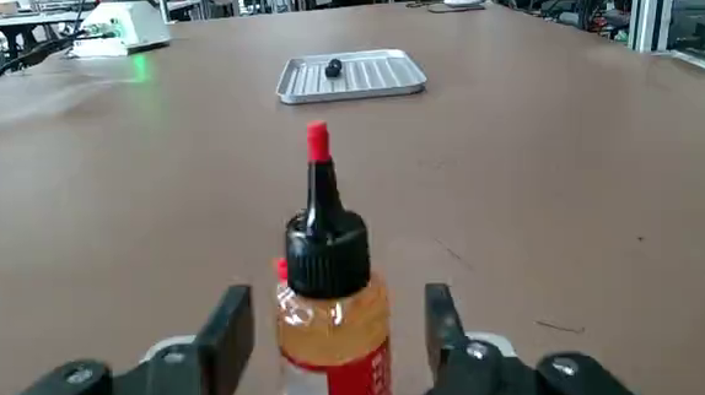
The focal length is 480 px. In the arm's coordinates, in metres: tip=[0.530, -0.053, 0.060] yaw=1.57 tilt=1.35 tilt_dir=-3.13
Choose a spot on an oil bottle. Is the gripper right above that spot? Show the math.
Oil bottle: at (342, 334)
Where the gripper would land: below the picture
Gap right in the picture ~ 0.003 m
Gap up in the picture ~ -0.033 m (measured in the arm's xy plane; from this camera angle, the point appears above the landing spot)
Picture right, in the arm's axes = (cos(yaw), sin(yaw)) = (cos(1.57), sin(1.57)) = (0.001, 1.000)
Picture up, in the arm's axes = (-sin(yaw), cos(yaw)) = (-1.000, 0.001)
Move = gap right * picture right + gap up * picture up = 0.003 * (0.001, 1.000) + (-0.033) * (-1.000, 0.001) = (0.033, 0.003) m
Target = tip + move = (0.530, -0.053) + (0.033, 0.003) = (0.563, -0.050) m
Length of the move = sqrt(0.033**2 + 0.003**2) = 0.033 m
Lined up (within 0.02 m)? 0.033 >= 0.02, so no
